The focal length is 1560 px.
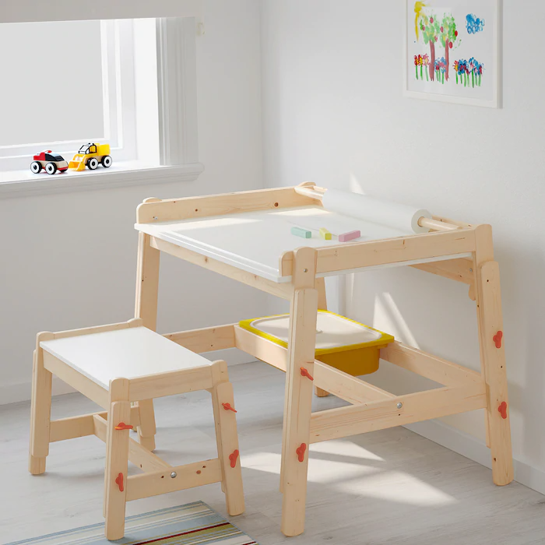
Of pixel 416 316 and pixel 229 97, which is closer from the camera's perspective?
pixel 416 316

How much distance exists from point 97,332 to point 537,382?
1222 mm

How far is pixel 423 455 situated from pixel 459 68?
45.5 inches

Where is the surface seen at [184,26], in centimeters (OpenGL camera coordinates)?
(-32, 88, -559)

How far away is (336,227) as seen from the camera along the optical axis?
4454mm

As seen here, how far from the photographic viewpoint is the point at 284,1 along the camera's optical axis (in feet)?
18.4

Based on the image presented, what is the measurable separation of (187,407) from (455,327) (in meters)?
1.16

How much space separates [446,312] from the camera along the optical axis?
463 centimetres

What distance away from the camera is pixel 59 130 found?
5777 millimetres

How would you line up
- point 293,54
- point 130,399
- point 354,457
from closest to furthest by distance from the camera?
1. point 130,399
2. point 354,457
3. point 293,54

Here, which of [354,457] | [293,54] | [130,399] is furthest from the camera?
[293,54]

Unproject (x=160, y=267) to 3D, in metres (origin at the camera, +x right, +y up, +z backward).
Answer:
(-0.42, 0.02, -5.91)

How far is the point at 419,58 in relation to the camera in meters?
4.56

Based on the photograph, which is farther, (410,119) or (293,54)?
(293,54)

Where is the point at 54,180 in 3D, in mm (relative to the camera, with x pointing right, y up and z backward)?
(-752, 319, -5379)

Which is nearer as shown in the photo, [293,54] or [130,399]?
[130,399]

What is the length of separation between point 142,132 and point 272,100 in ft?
1.65

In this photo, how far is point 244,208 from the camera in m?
4.97

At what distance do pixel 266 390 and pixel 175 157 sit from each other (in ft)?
3.04

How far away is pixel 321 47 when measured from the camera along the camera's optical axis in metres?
5.32

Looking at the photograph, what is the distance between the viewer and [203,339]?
486 centimetres

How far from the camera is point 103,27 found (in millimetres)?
5761

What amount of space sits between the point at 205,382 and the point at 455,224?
91 centimetres
